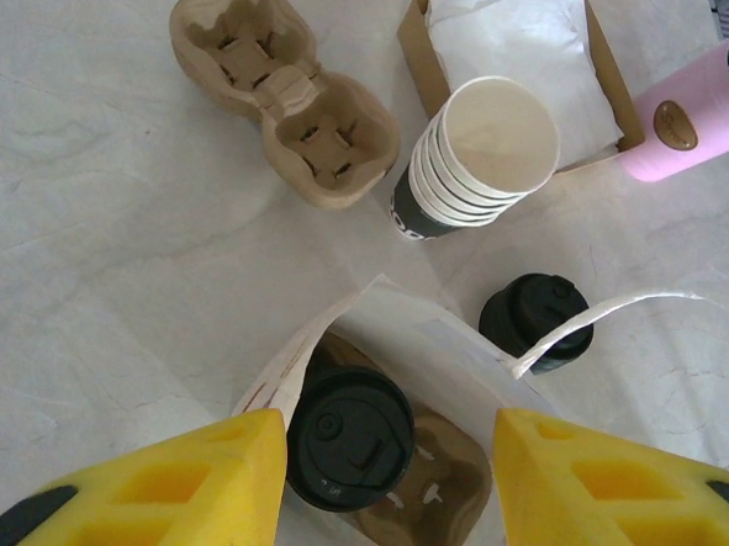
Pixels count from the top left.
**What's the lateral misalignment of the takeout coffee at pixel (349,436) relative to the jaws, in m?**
0.022m left

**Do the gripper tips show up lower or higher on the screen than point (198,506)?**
higher

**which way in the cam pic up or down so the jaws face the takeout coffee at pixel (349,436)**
down

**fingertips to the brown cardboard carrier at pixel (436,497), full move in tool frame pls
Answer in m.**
0.045m right, 0.313m down and 0.222m forward

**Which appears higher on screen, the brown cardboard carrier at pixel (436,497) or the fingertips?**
the fingertips

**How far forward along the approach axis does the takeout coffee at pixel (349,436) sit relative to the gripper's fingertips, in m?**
about 0.146m

